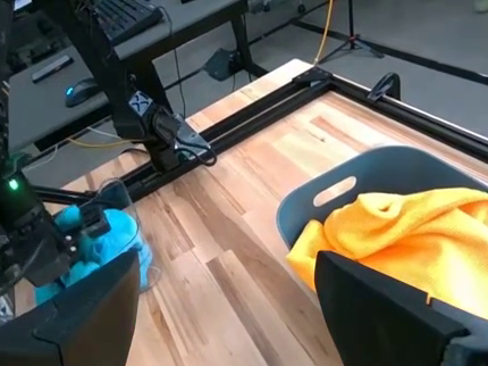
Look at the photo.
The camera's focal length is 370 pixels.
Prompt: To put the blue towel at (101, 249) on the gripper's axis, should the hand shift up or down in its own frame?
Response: Down

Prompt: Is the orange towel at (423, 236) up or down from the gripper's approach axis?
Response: Down

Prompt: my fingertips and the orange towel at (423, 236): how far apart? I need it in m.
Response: Around 0.31 meters

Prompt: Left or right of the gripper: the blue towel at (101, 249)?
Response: Left

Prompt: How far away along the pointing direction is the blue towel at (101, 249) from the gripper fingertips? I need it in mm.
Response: Around 354 millimeters

